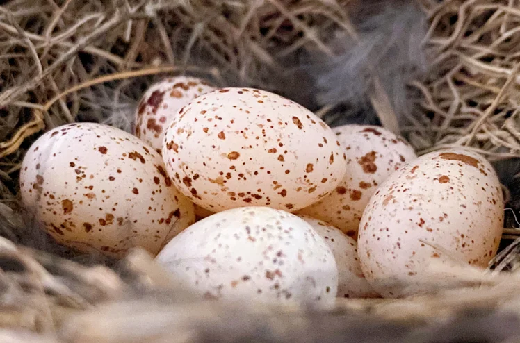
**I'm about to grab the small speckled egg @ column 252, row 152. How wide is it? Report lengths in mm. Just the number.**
11

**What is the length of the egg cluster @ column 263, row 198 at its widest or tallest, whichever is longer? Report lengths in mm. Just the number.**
45

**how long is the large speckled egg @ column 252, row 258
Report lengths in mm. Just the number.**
14

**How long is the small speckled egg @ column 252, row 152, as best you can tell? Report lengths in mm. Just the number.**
17

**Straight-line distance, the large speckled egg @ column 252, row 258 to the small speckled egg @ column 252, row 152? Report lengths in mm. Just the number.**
13

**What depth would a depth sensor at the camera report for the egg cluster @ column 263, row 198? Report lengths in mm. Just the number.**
79

